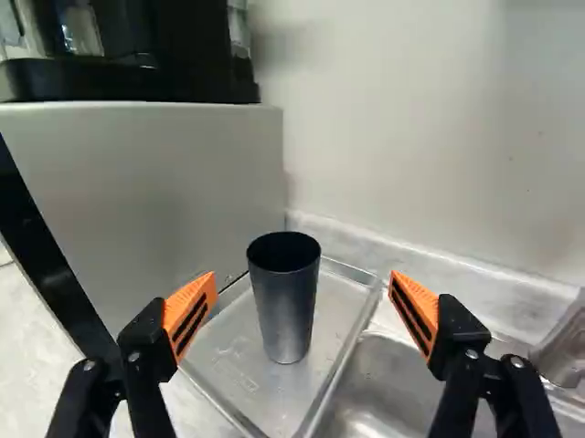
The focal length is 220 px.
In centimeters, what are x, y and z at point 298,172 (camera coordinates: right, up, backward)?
(-0.5, 12.7, -51.1)

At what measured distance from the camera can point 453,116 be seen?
32.6 centimetres

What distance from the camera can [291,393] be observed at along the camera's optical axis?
0.901ft

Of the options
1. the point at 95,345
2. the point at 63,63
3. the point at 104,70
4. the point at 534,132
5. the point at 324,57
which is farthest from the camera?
the point at 324,57

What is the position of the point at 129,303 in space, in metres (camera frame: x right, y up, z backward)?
(-0.206, -0.091, -0.261)

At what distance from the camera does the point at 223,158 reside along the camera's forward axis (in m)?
0.316

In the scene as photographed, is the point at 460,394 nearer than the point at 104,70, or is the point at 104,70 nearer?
the point at 460,394

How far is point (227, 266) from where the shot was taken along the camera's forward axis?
380mm

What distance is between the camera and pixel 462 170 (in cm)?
34.6

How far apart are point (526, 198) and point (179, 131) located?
48.6cm

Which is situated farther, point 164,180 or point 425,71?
point 425,71

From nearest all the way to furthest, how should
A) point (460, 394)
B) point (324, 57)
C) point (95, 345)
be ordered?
1. point (460, 394)
2. point (95, 345)
3. point (324, 57)

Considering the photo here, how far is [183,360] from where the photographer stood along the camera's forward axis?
0.308m

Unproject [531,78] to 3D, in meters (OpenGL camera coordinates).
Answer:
(0.296, 0.192, -0.267)

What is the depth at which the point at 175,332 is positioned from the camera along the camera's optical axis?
0.121 meters

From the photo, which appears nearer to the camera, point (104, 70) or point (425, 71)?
point (104, 70)

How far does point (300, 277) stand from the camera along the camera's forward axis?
233mm

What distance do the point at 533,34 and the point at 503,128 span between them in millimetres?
111

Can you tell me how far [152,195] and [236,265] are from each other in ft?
0.617

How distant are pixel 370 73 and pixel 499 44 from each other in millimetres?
169

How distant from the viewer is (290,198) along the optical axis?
55.2 cm

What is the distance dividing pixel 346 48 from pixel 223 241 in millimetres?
383

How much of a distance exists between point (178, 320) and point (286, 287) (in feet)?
0.405
